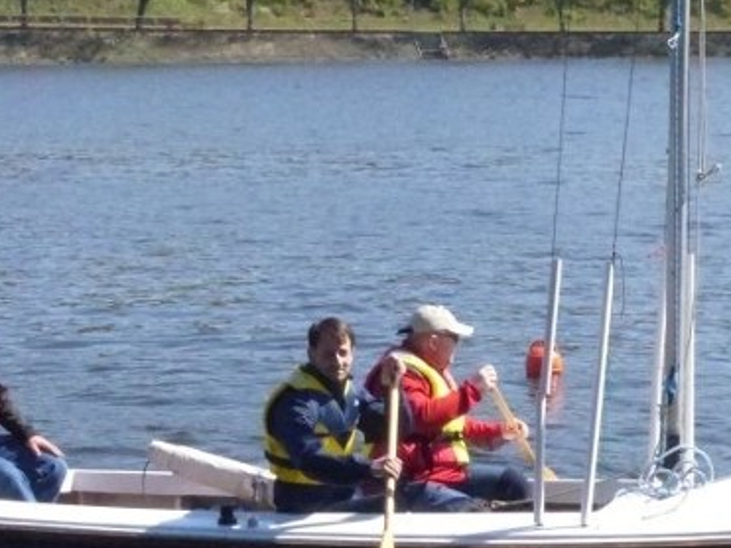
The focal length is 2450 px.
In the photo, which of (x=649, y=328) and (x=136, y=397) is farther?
(x=649, y=328)

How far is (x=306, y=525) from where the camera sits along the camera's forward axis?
11.7 meters

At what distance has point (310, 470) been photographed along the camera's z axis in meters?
11.8

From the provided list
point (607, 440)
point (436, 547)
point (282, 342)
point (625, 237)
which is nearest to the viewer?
point (436, 547)

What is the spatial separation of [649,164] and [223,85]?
3296cm

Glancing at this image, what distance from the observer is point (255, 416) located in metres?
19.1

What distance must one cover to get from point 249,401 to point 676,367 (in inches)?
315

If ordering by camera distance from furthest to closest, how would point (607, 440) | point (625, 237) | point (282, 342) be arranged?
point (625, 237) > point (282, 342) > point (607, 440)

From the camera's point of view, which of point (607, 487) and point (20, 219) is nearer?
point (607, 487)

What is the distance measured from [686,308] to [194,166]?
104 ft

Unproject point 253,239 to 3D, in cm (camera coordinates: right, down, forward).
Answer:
(-145, -44, 3162)

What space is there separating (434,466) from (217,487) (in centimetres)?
120

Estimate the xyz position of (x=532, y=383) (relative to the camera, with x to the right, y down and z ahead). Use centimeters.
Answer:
(82, 53, 1193)

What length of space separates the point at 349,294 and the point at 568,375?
19.0ft

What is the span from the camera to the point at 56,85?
73.0 metres

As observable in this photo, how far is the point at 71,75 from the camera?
79.2 m

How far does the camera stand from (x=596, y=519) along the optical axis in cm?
1147

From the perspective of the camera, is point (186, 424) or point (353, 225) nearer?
point (186, 424)

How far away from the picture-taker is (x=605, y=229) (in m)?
32.2

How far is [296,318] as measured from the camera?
24510 mm

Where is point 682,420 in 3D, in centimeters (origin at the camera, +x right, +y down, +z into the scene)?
(158, 73, 1211)

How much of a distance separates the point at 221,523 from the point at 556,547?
1646 millimetres

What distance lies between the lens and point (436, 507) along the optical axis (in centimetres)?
1197
